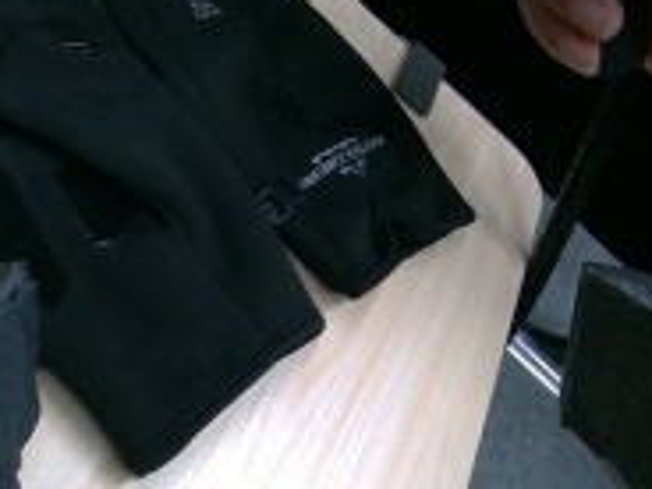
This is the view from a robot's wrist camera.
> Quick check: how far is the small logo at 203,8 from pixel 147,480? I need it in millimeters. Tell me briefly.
Pixel 147,480 lies at a distance from the small logo at 203,8 of about 166 mm.
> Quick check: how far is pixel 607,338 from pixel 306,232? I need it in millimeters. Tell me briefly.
Pixel 306,232 lies at a distance from pixel 607,338 of about 155 mm.
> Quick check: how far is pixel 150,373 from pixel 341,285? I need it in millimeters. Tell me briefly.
Pixel 341,285 lies at a distance from pixel 150,373 of about 81 mm.
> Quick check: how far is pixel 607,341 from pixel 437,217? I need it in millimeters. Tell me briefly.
Pixel 437,217 lies at a distance from pixel 607,341 of about 194 mm.
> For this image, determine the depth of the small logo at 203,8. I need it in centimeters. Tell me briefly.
The camera is separated from the small logo at 203,8 by 27.3 cm.
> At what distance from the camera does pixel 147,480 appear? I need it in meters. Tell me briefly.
Pixel 147,480 has a depth from the camera of 0.189 m.
